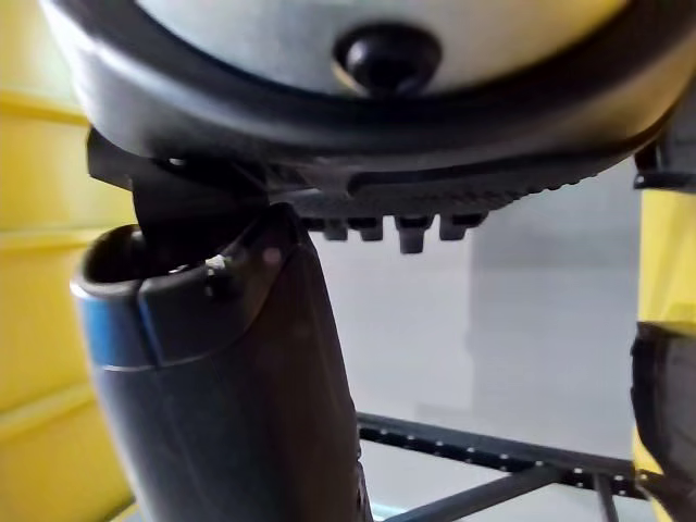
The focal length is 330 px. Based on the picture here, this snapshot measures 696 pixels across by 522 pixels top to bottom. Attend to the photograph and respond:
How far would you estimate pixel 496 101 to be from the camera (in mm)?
60

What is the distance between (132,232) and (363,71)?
0.058m

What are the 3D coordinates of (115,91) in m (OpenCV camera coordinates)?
(-0.043, -0.032, 0.059)

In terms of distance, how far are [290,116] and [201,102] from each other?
1.6 cm

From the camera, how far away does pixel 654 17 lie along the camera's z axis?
0.051 meters

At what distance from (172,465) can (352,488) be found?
4.7 centimetres

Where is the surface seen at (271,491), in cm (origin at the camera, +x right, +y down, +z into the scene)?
(-1.6, 4.2, 6.2)

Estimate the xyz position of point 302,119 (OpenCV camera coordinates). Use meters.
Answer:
(-0.010, -0.027, 0.061)

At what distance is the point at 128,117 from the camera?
0.063 meters

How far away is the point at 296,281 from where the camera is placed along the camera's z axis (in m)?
0.066

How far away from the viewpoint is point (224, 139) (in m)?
0.064

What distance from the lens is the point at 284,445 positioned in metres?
0.062

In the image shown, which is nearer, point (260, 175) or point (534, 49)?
point (534, 49)

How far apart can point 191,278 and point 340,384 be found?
0.045 meters

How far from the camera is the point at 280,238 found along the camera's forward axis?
0.221ft

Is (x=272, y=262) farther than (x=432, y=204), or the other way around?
(x=432, y=204)

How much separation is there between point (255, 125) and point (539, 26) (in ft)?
0.162

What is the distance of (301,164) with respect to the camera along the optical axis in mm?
68

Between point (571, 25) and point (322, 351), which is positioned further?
point (322, 351)

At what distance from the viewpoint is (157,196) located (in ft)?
0.227
